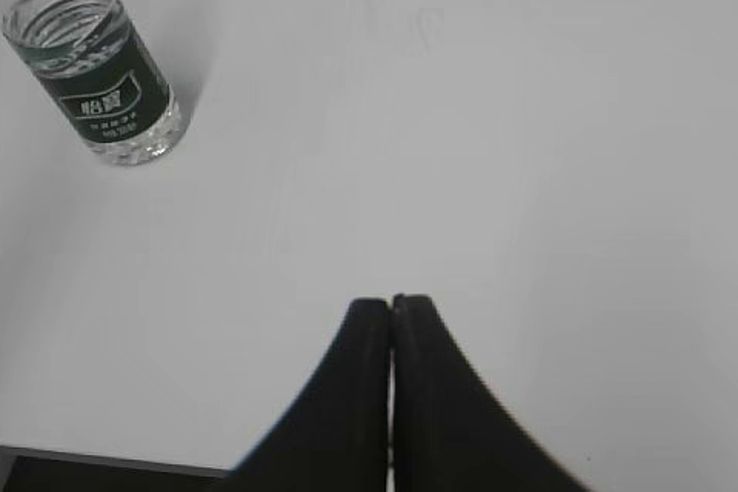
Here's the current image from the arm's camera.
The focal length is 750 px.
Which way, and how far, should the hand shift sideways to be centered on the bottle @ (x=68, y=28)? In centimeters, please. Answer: 15 centimeters left.
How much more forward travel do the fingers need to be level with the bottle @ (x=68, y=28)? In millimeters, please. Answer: Looks like 261 millimeters.
